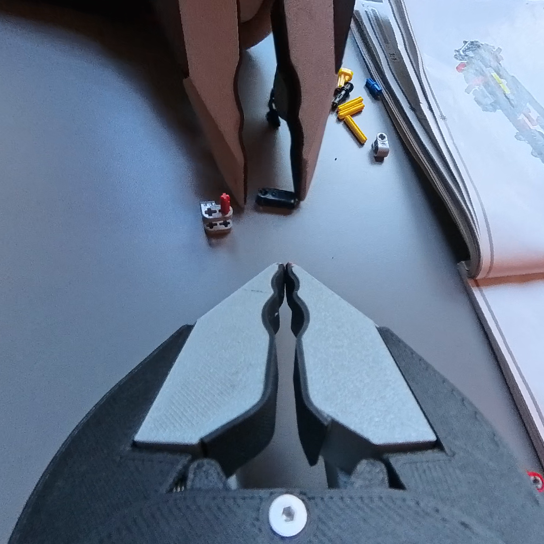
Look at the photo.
> Please tell me the depth of the spot at (19, 85) as seen from the camera.
It's 206 millimetres away.
> Which is nearer to us in this shot, the spot at (213, 226) or the spot at (311, 474)?
The spot at (311, 474) is closer.
> Tell me the distance from the viewpoint to the spot at (379, 91).
I'd say 243 millimetres.
